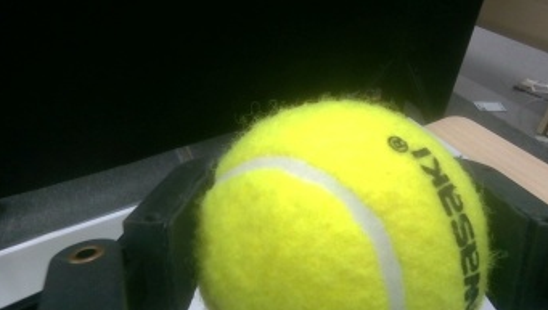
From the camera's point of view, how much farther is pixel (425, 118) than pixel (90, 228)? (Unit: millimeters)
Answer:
1187 millimeters
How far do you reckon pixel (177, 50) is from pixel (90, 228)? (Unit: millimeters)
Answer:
782 millimeters
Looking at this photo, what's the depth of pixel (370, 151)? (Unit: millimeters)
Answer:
53 millimeters
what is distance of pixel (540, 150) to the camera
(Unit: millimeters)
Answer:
1389 millimeters
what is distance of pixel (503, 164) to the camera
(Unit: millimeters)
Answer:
393 millimeters
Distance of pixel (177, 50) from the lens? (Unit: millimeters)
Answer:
907 millimeters
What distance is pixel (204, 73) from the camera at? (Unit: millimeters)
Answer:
981 millimeters
